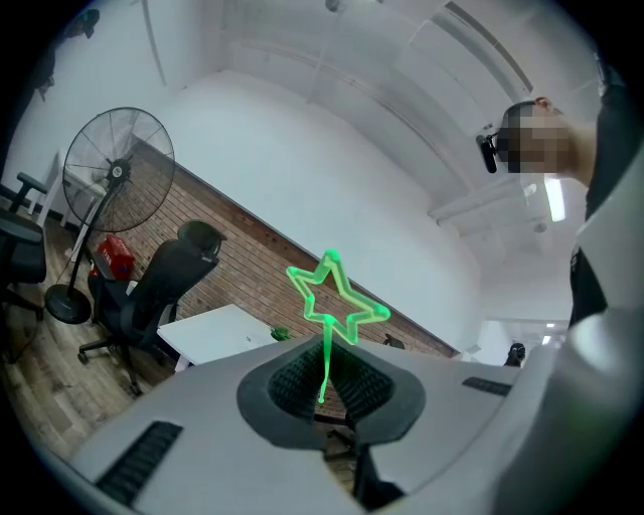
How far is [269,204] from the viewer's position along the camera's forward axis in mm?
1178

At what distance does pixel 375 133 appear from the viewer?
4.997 ft

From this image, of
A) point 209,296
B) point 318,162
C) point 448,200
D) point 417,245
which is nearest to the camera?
point 209,296

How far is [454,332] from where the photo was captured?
162.4 cm

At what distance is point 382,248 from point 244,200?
132.8 centimetres

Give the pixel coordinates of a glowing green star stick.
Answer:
(326, 353)

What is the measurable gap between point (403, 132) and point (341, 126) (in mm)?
749

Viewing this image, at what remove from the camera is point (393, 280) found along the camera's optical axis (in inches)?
55.93

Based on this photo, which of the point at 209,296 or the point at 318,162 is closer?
the point at 209,296

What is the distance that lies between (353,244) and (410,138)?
1528 mm

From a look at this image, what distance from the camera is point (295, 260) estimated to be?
131.3 cm

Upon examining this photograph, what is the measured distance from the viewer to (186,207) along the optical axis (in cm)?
108.3

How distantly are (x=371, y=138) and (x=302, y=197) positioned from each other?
132.0 cm

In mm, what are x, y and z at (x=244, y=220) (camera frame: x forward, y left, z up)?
(1227, 711, 338)

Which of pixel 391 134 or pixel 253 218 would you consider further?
pixel 391 134

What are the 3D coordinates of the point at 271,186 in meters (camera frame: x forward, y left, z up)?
(1.202, 0.463, 0.629)

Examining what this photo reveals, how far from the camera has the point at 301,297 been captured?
128.2 cm

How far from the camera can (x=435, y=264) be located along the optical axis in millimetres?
1648
